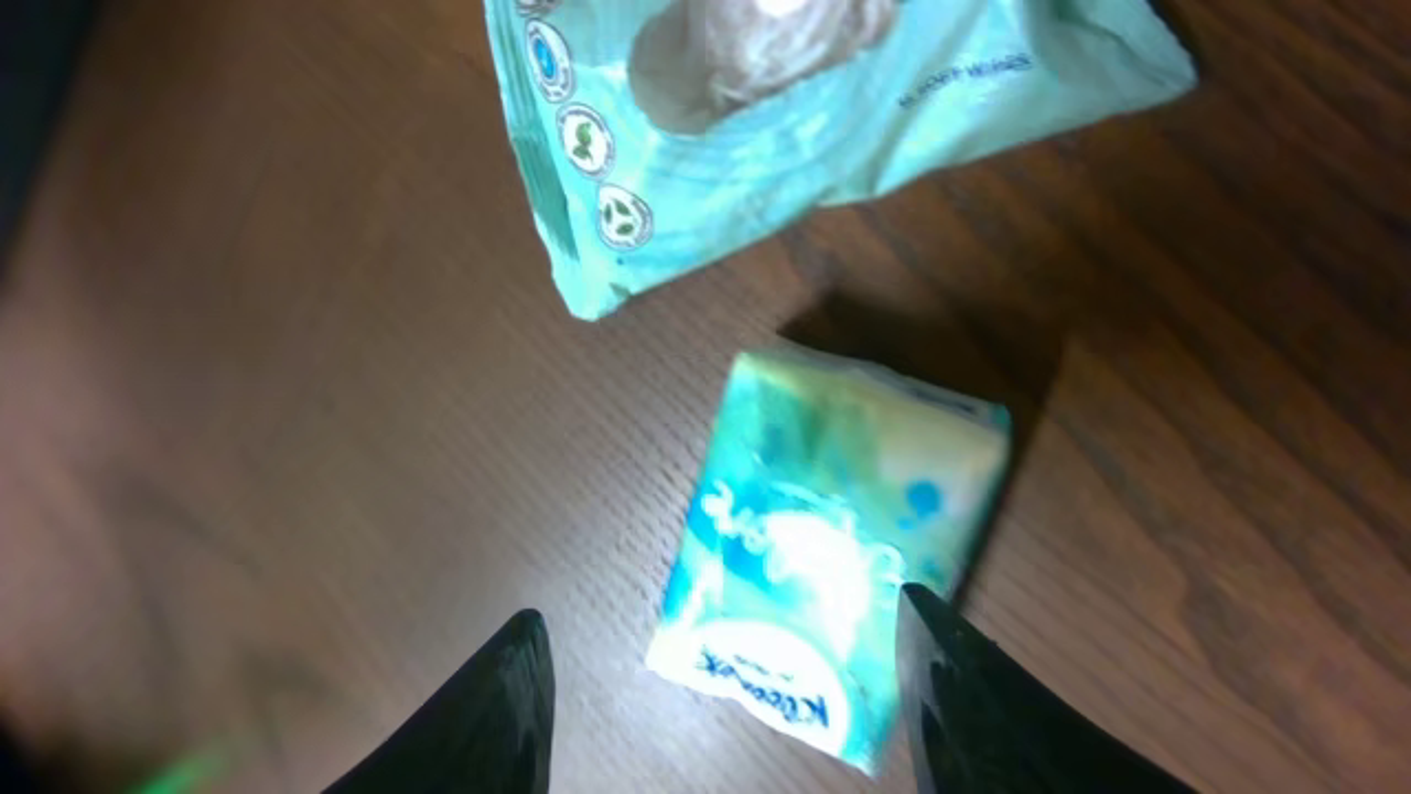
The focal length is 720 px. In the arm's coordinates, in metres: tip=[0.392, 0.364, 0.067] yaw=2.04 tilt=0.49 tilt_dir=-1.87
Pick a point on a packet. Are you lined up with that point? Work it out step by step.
Packet: pixel (713, 117)
Going straight down, the gripper lands at: (780, 561)
Error right in the picture ~ -0.010 m
Error up in the picture ~ 0.078 m
Picture right, in the arm's axes = (cos(yaw), sin(yaw)) = (cos(2.04), sin(2.04)) = (-0.452, 0.892)
Picture up, in the arm's axes = (-sin(yaw), cos(yaw)) = (-0.892, -0.452)
Move = error right * picture right + error up * picture up = -0.010 * (-0.452, 0.892) + 0.078 * (-0.892, -0.452) = (-0.065, -0.044) m
New position = tip + move = (0.392, 0.364) + (-0.065, -0.044) = (0.327, 0.320) m
Distance to move = sqrt((-0.065)**2 + (-0.044)**2) = 0.078 m
Lined up (within 0.02 m)? 0.078 >= 0.02, so no
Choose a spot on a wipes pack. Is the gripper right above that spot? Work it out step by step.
Wipes pack: pixel (854, 462)
Going straight down, the gripper lands at: (780, 561)
Error right in the picture ~ 0.013 m
Error up in the picture ~ 0.019 m
Picture right, in the arm's axes = (cos(yaw), sin(yaw)) = (cos(2.04), sin(2.04)) = (-0.452, 0.892)
Picture up, in the arm's axes = (-sin(yaw), cos(yaw)) = (-0.892, -0.452)
Move = error right * picture right + error up * picture up = 0.013 * (-0.452, 0.892) + 0.019 * (-0.892, -0.452) = (-0.023, 0.003) m
New position = tip + move = (0.392, 0.364) + (-0.023, 0.003) = (0.369, 0.367) m
Distance to move = sqrt((-0.023)**2 + 0.003**2) = 0.023 m
Lined up (within 0.02 m)? 0.023 >= 0.02, so no
